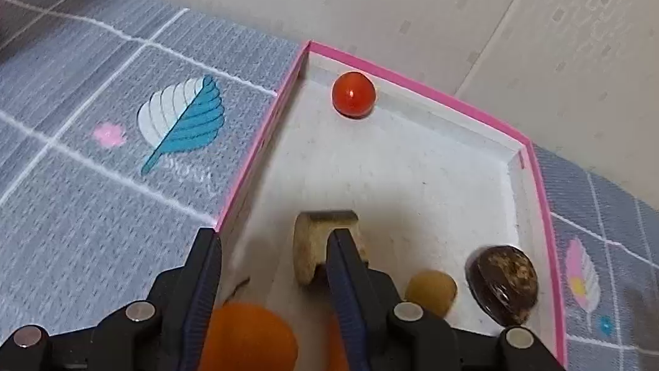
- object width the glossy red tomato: 2.9 cm
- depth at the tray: 22.9 cm
